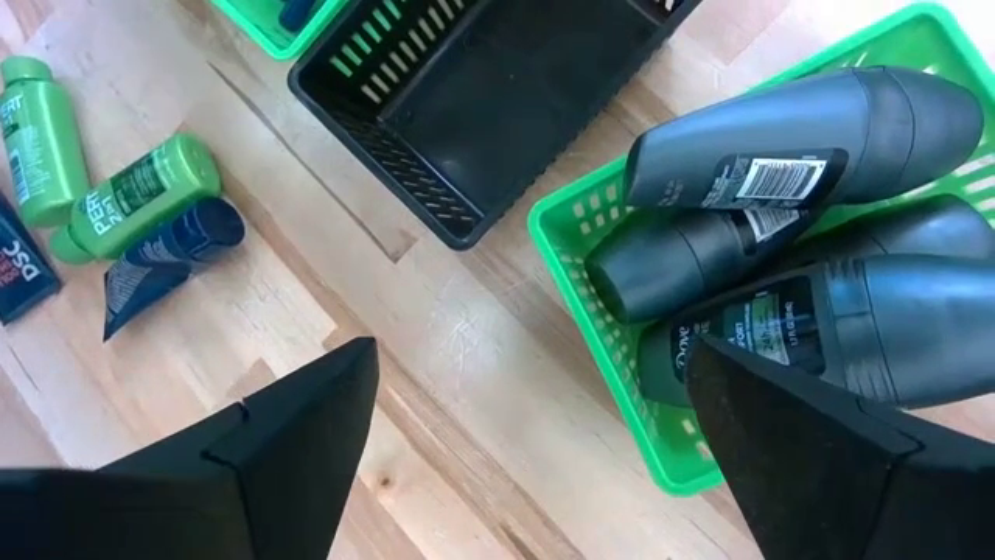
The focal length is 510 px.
Prompt: What is the remaining forward travel for the fingers to reach the black basket at (454,86)?
[A] 359 mm
[B] 176 mm
Response: B

Prompt: How much should the end effector move right or left, up or down, and forward or back to get to the green tray at (918,39)?
[A] left 127 mm, then down 71 mm, then forward 84 mm
[B] left 127 mm, then up 71 mm, then forward 84 mm
[C] right 127 mm, then down 71 mm, then forward 84 mm
[D] right 127 mm, then up 71 mm, then forward 84 mm
Response: D

Prompt: How much approach distance remains between the fingertips and the green bottle at (146,195)?
[A] 164 mm
[B] 117 mm
Response: A

Prompt: Is the black basket at (454,86) leftward or rightward of the gripper?
[A] left
[B] right
Response: A

Prompt: Say whether the arm needs to shift left or right to align with the green bottle at (146,195).
[A] left
[B] right
Response: A

